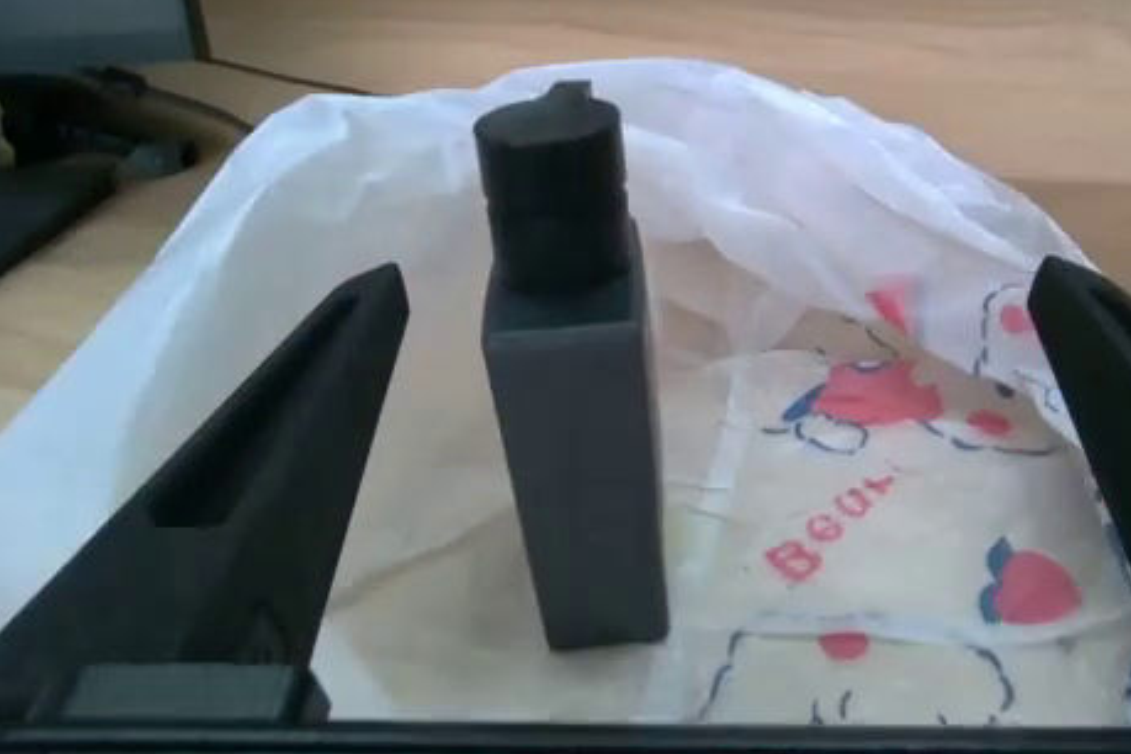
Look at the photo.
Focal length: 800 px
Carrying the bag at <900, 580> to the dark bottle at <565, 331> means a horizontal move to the left in the frame.
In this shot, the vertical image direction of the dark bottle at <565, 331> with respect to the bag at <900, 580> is up.
